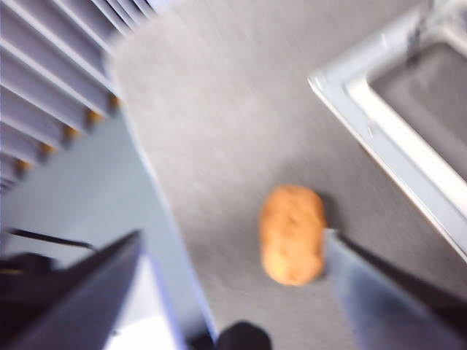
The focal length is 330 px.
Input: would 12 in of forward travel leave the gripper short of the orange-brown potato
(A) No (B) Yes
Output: A
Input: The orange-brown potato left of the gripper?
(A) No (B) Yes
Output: A
